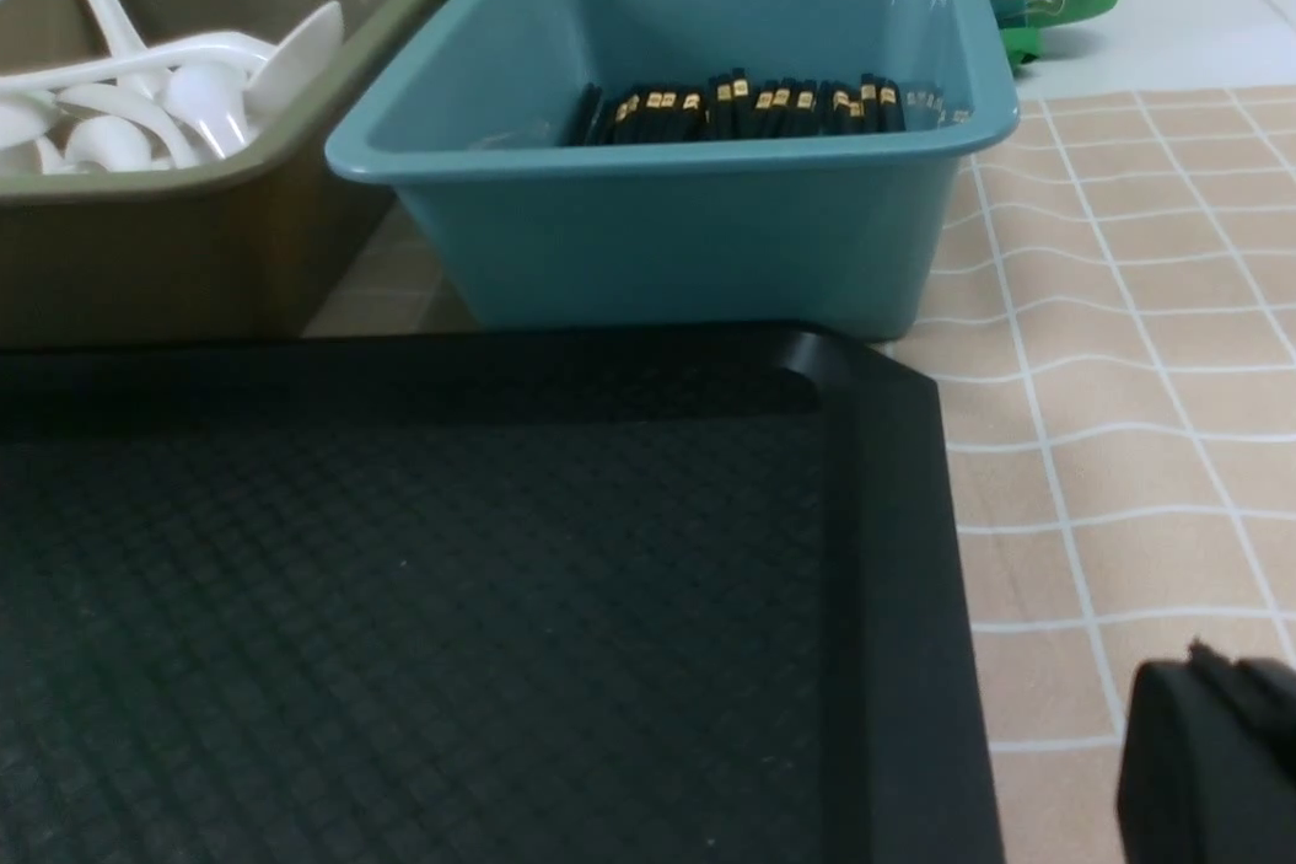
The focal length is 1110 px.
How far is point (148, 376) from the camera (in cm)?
41.4
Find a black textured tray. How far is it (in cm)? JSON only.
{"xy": [424, 602], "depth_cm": 31.9}
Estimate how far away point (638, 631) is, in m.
0.306
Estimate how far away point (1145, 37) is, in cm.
65.6
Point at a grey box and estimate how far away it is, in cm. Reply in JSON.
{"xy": [155, 252], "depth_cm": 38.0}
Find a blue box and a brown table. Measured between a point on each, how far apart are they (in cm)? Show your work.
Blue box: pixel (683, 234), depth ≈ 37.6 cm
Brown table: pixel (1283, 419), depth ≈ 37.1 cm
Offset in the image plane ≈ 20.9 cm
Depth offset = 37.6 - 37.1 = 0.5 cm
Total distance = √(offset in the image plane² + depth offset²) = √(20.9² + 0.5²) = 20.9 cm
